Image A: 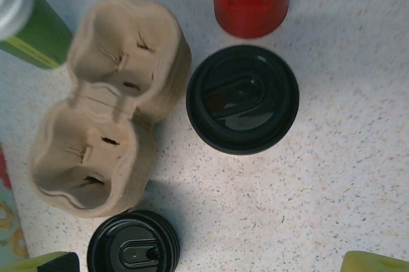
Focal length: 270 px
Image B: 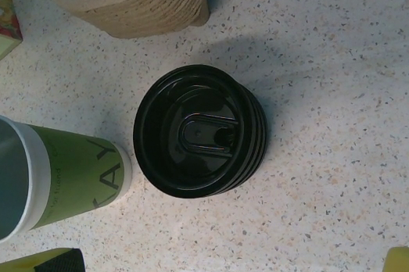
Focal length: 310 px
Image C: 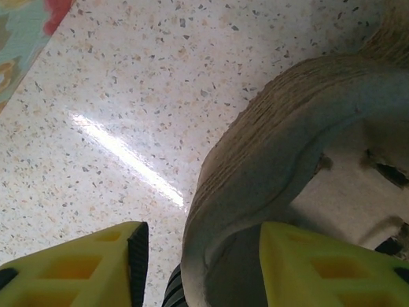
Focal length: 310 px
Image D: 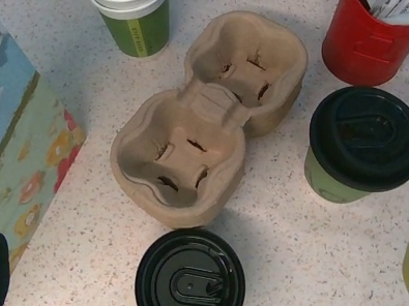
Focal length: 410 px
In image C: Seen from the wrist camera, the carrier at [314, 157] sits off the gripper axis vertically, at 2.9 centimetres up.
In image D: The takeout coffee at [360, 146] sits 24.5 centimetres from the gripper's fingertips.
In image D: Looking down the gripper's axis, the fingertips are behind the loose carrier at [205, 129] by 25.2 centimetres.
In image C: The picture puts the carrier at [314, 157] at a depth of 7.8 centimetres.
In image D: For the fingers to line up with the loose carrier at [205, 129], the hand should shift 0.6 centimetres right.
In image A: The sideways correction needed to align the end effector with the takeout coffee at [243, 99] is 2.8 centimetres right.
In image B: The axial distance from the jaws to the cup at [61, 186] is 11.1 centimetres.
